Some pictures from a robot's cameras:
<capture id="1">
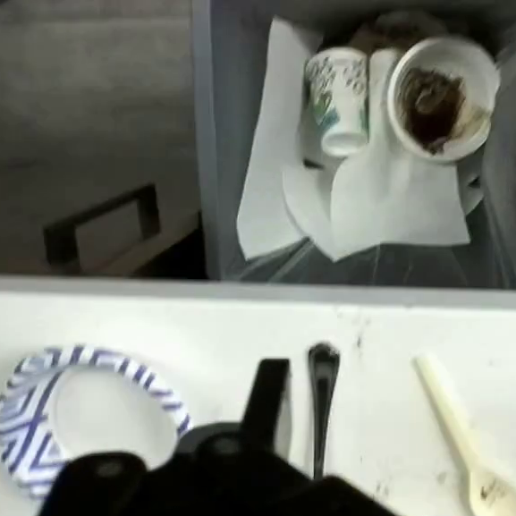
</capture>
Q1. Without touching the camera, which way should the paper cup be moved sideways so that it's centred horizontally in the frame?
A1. left

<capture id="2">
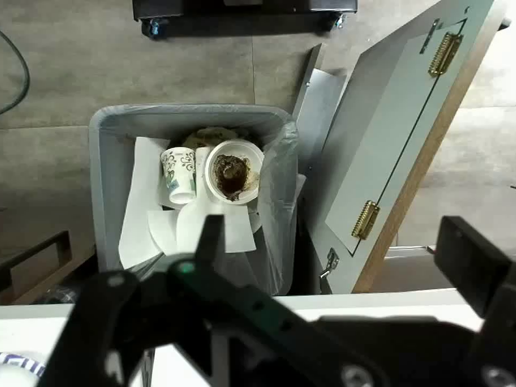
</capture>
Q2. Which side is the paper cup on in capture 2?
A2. left

